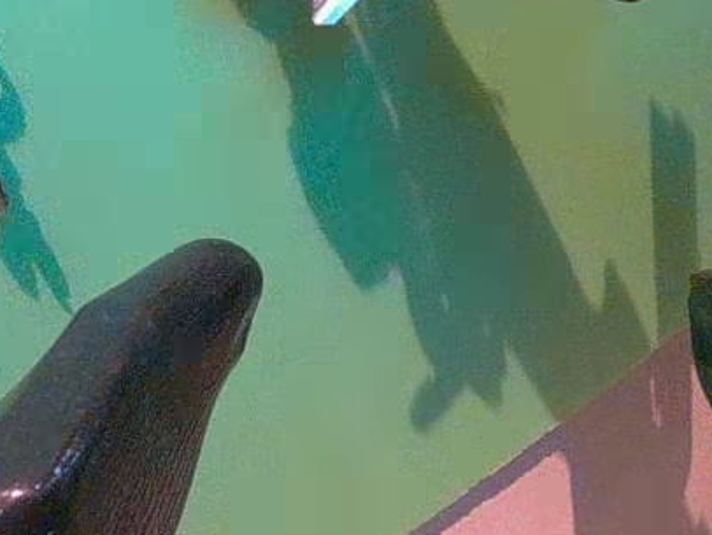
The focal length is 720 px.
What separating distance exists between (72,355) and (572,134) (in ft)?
0.84

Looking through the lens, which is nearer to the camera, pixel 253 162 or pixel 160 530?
pixel 160 530

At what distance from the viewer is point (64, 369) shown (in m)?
0.07

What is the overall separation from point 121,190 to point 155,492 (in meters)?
0.14

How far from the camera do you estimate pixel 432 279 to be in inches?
11.02

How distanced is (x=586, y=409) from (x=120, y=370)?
345 mm

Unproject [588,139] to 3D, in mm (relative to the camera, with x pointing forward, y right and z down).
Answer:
(298, 99, -55)

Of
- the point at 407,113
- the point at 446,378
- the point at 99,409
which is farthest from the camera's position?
the point at 446,378

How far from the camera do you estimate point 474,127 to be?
263 millimetres

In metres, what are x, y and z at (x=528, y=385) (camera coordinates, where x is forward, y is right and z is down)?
(0.339, 0.082, 0.056)

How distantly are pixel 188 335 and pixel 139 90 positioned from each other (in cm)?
13.4

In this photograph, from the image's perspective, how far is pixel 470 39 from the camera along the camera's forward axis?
0.25m

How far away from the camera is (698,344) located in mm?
102

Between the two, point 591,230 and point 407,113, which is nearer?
point 407,113

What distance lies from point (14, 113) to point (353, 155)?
10.3cm

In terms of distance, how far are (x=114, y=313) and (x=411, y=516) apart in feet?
0.91

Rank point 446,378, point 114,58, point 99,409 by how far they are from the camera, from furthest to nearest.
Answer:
point 446,378 → point 114,58 → point 99,409

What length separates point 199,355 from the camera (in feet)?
0.28

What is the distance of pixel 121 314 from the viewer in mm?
79

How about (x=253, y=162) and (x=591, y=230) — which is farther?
(x=591, y=230)

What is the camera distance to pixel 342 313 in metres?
0.26

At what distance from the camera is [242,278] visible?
102mm

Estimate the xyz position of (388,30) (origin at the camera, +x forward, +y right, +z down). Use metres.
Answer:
(0.228, 0.011, -0.077)
